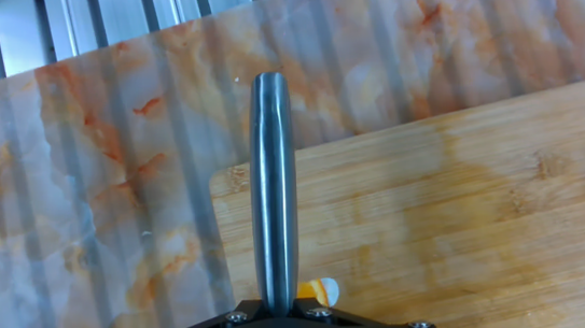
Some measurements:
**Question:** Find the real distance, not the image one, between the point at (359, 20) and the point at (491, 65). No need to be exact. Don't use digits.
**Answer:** Four inches.

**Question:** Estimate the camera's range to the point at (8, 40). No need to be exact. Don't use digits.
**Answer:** Fifteen inches.

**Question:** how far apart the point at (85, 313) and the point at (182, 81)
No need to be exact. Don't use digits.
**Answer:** Seven inches.

